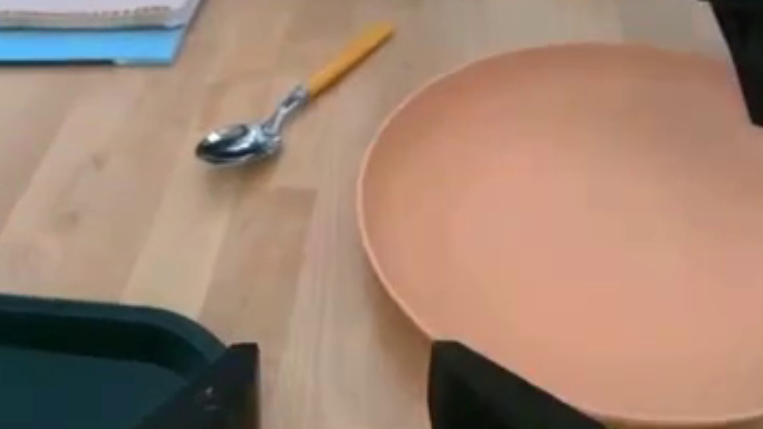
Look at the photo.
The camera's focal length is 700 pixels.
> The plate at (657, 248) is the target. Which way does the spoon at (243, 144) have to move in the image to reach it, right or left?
Right.
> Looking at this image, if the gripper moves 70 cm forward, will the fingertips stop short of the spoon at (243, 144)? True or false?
False.
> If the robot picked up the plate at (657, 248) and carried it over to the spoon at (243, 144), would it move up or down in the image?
Up.
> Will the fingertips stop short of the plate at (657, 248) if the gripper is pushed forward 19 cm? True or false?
True.
